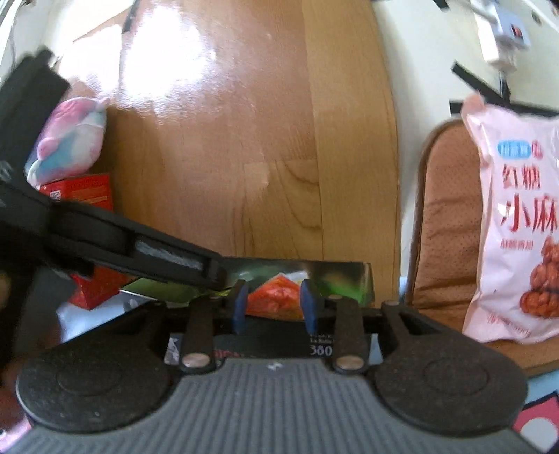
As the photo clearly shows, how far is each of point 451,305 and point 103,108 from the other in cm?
54.2

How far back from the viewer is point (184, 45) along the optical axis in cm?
30.5

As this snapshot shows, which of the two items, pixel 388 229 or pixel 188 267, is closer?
pixel 188 267

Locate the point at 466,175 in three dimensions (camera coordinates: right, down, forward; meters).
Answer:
(0.221, -0.054, 0.231)

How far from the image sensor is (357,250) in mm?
306

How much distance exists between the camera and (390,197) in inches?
10.85

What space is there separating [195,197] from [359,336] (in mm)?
325

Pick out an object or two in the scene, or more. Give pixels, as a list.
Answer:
- orange packet (276,300)

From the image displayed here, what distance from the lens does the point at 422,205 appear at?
26.7cm

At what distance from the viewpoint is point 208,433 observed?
34 mm

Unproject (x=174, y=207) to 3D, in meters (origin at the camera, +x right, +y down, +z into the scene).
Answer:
(-0.147, -0.024, 0.371)

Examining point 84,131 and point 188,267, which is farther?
point 84,131

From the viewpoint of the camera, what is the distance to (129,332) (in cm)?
7.0

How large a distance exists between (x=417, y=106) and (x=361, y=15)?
0.431 feet

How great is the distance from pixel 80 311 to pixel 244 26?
17.92 inches

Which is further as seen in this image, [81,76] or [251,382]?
[81,76]

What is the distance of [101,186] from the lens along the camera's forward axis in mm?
310

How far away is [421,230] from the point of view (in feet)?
0.897
